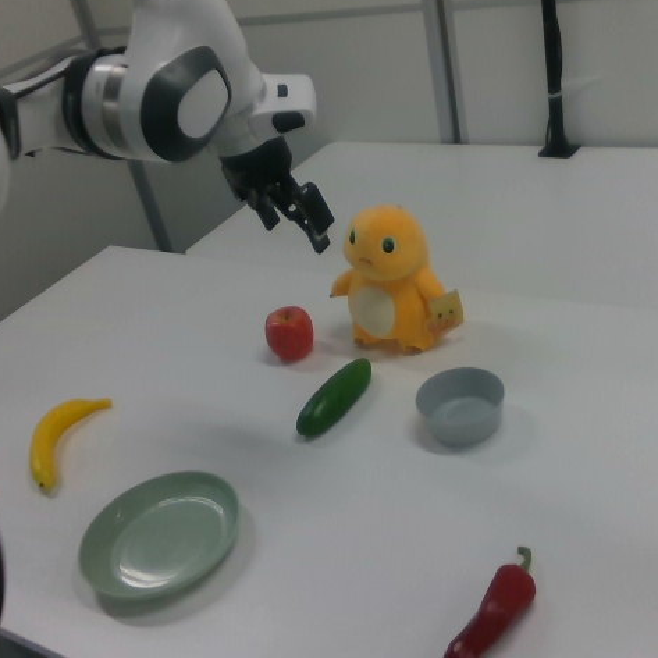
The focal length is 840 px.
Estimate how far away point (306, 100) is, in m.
0.873
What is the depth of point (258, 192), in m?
0.979
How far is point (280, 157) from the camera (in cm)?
92.5
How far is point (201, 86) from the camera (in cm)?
77.1
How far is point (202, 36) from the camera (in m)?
0.786
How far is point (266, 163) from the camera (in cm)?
91.3
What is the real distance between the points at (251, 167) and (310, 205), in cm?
7.8
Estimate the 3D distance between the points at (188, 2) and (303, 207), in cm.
25.1
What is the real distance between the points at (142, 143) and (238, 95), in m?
0.126
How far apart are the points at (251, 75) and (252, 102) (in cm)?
2.6
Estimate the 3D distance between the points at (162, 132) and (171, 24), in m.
0.100
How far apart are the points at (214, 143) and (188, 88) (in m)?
0.125
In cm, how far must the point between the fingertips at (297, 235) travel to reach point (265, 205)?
5.5
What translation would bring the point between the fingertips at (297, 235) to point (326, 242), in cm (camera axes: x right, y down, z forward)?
3.9, 1.2, -3.9
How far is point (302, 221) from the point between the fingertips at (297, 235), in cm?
7.4
